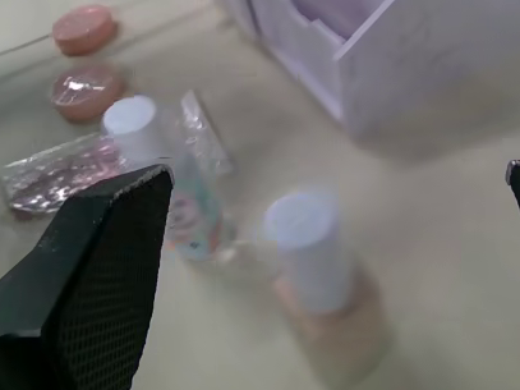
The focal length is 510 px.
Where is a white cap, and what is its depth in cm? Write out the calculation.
Location: (302, 221)
Edge pixels: (280, 261), (342, 245)
Apparent size = √((342 - 280)² + (261 - 245)²) = 64 px
True size ≈ 2.3 cm
Depth = focal length × true size / apparent size = 510 × 2.3 / 64 = 18.3 cm
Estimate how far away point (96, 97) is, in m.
0.370
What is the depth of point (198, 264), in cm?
25.7
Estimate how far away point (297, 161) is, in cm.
29.3
